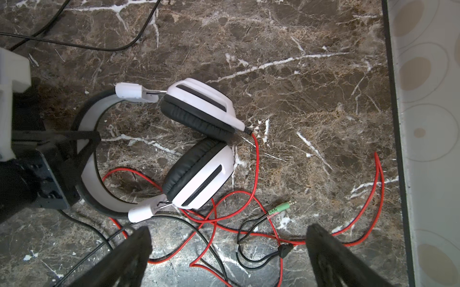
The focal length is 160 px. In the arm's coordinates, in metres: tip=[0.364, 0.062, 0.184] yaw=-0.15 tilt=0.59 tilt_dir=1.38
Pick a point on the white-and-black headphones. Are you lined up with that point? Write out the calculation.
White-and-black headphones: pixel (195, 105)
Going straight down, the gripper lands at: (225, 188)
Gap right in the image ≈ -0.034 m
Gap up in the image ≈ 0.097 m
Image right, in the arm's axes = (cos(yaw), sin(yaw)) = (cos(-0.15), sin(-0.15)) = (0.989, -0.149)
Image up, in the arm's axes = (-sin(yaw), cos(yaw)) = (0.149, 0.989)
Move = gap right * image right + gap up * image up = -0.034 * (0.989, -0.149) + 0.097 * (0.149, 0.989) = (-0.019, 0.101) m
New position = tip + move = (0.364, 0.062) + (-0.019, 0.101) = (0.345, 0.163) m
Distance to move = sqrt((-0.019)^2 + 0.101^2) = 0.103 m
Lined up (within 0.02 m)? 0.103 >= 0.02, so no
